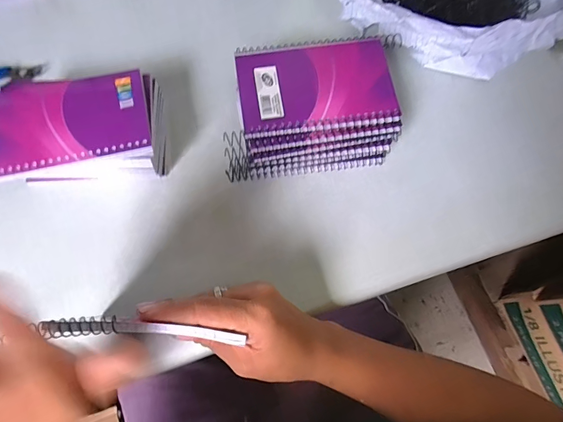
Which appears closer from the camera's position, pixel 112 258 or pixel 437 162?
pixel 112 258

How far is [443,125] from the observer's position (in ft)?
1.23

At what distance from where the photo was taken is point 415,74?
0.39 metres

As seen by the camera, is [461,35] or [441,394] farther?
[461,35]

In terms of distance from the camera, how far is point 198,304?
230 millimetres

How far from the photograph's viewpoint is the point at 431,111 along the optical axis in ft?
1.24

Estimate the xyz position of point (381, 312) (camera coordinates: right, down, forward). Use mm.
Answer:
(126, 129, 462)

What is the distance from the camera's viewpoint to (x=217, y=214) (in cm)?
33.5

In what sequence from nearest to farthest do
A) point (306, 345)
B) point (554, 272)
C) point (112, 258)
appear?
point (306, 345), point (112, 258), point (554, 272)

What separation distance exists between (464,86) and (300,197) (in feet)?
0.69

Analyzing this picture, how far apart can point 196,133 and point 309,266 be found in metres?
0.17

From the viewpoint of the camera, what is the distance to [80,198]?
1.101ft

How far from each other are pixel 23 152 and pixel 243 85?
0.19m

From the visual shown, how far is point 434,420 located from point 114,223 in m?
0.31

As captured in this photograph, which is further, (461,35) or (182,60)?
(182,60)

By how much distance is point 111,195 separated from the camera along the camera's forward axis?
0.34 metres

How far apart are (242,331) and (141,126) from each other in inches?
7.36

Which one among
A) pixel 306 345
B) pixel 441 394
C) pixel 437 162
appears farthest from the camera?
pixel 437 162

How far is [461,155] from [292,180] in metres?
0.17

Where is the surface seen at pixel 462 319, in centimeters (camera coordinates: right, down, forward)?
(53.5, 32.3, 109.9)

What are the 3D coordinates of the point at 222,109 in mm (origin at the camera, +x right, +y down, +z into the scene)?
(-62, -105, 372)

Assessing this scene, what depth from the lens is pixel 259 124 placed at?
0.967 feet

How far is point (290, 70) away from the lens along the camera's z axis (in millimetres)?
313
